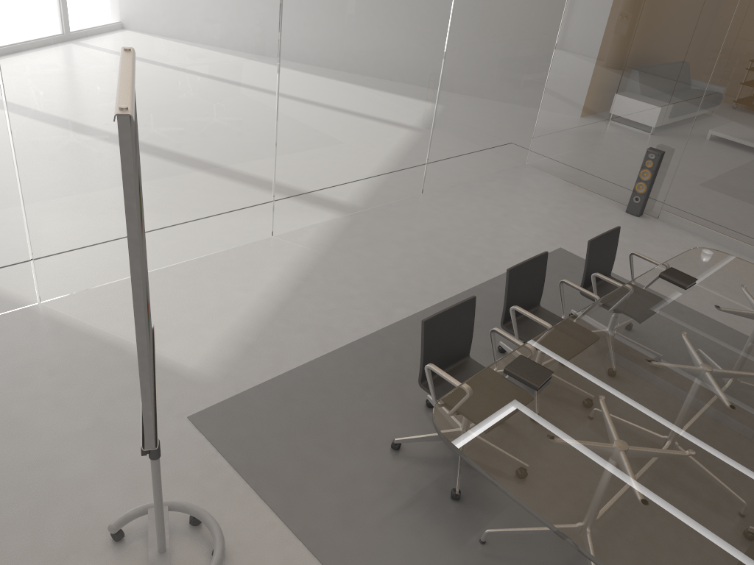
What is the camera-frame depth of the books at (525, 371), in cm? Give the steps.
Edges: (509, 363), (546, 382)
Actual size across the line of sight ≈ 19.9 cm
Size in pixels = √((546 - 509)² + (382 - 363)²) = 42 px
Focal length ≈ 650 px
Distance from the camera = focal length · actual size / size in pixels = 650 · 19.9 / 42 = 308.0 cm
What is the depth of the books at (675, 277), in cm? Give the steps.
Edges: (663, 271), (693, 285)
Actual size across the line of sight ≈ 21.4 cm
Size in pixels = √((693 - 663)² + (285 - 271)²) = 33 px
Distance from the camera = focal length · actual size / size in pixels = 650 · 21.4 / 33 = 421.5 cm
